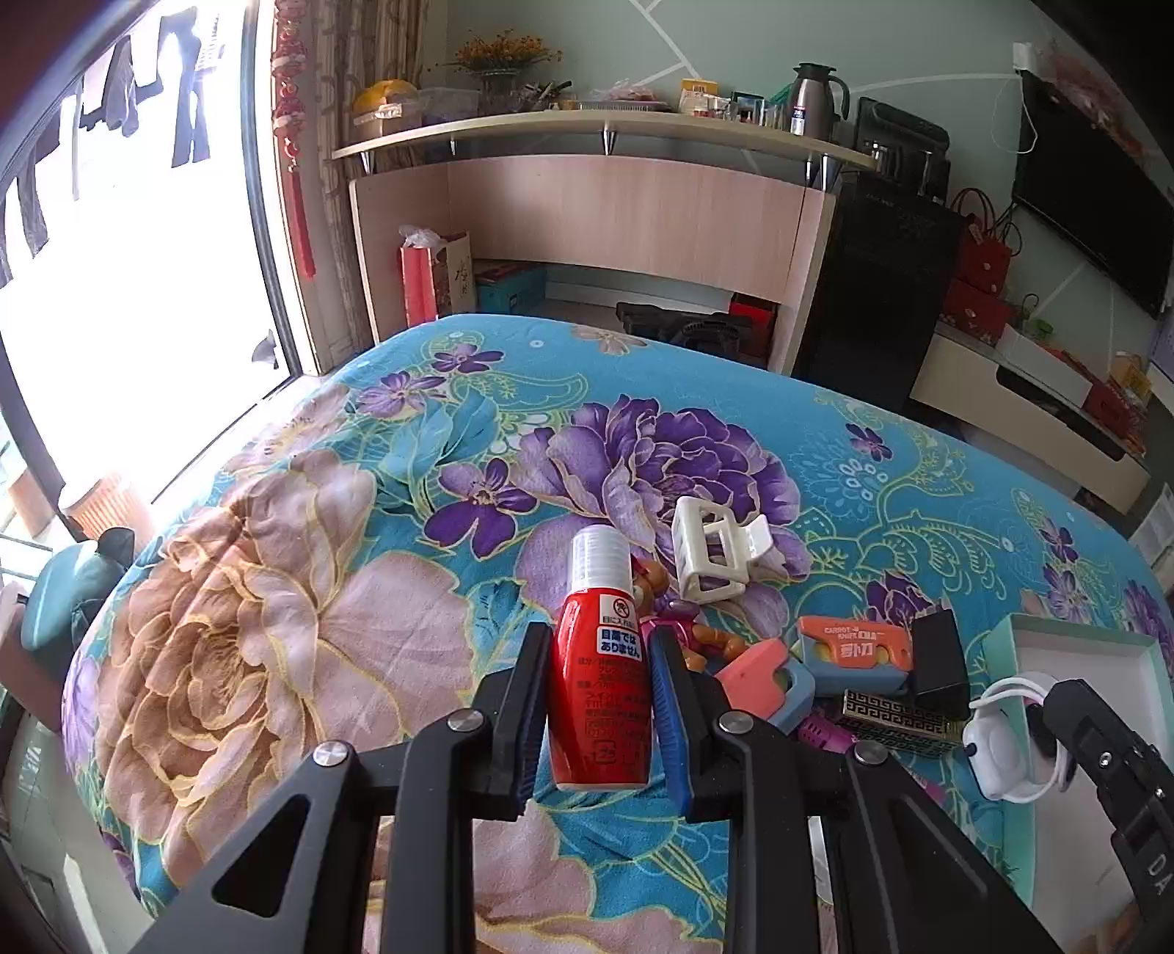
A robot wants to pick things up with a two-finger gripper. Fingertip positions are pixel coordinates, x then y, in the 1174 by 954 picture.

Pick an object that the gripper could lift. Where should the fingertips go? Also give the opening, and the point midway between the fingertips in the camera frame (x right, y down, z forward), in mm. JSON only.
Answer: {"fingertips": [[653, 556], [773, 556]], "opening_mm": 69, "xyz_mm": [65, 21, 237]}

